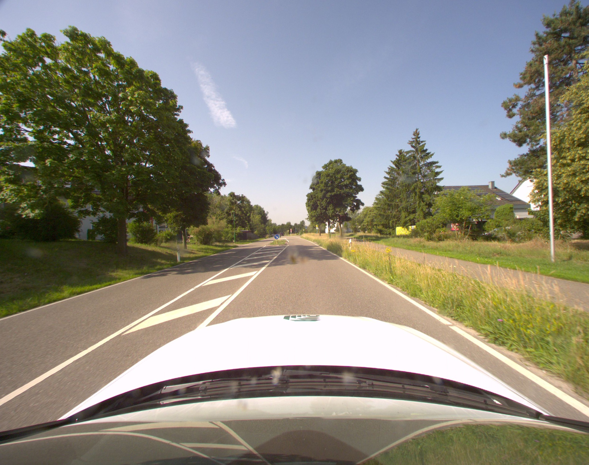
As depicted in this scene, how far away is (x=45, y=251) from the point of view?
30.7 ft

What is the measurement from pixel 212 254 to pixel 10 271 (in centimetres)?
1097

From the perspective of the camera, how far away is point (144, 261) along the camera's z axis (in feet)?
40.8

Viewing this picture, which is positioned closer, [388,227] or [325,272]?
[325,272]

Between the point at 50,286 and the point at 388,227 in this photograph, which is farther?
the point at 388,227

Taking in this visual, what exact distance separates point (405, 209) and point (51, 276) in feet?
125

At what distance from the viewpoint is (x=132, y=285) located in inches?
293

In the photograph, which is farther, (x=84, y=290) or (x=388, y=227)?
(x=388, y=227)

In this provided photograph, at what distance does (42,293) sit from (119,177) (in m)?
4.66

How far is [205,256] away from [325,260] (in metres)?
9.35

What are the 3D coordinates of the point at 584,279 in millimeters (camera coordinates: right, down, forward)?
(7331, 1212, 5649)

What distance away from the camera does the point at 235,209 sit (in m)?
40.2

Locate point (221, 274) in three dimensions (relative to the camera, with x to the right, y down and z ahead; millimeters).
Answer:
(-2943, 1640, 8450)

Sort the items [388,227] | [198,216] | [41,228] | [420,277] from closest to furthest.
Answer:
1. [420,277]
2. [41,228]
3. [198,216]
4. [388,227]

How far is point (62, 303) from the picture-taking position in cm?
559

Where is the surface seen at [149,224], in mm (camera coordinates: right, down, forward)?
(-11332, -514, 16745)

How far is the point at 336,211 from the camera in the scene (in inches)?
998

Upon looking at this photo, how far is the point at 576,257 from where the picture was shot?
30.1 feet

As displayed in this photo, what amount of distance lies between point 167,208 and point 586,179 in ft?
64.8

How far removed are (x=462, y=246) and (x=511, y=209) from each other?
2960cm

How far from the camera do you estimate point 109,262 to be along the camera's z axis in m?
10.7

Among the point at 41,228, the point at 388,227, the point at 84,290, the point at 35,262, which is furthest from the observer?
the point at 388,227

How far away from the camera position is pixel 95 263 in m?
10.1
